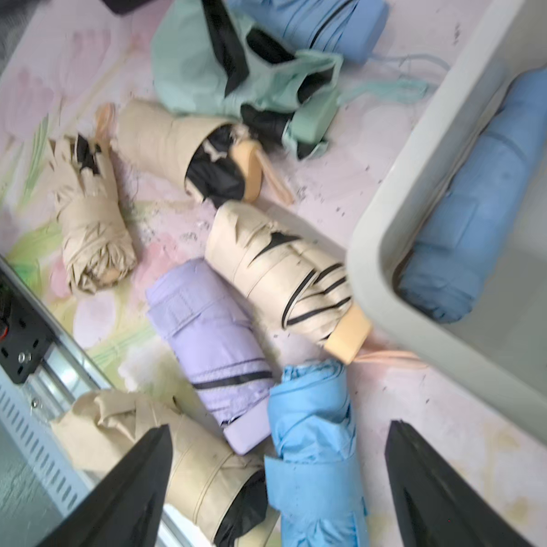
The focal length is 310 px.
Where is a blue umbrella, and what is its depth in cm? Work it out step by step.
Location: (314, 475)
Opposite edges: (265, 462), (356, 452)
Size in pixels = sqrt((356 - 265)**2 + (462 - 452)**2) = 92 px
Actual size ~ 6.4 cm
Distance = focal length * actual size / size in pixels = 310 * 6.4 / 92 = 21.6 cm
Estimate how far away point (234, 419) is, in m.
0.252
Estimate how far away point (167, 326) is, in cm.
26.3
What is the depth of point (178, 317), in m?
0.265
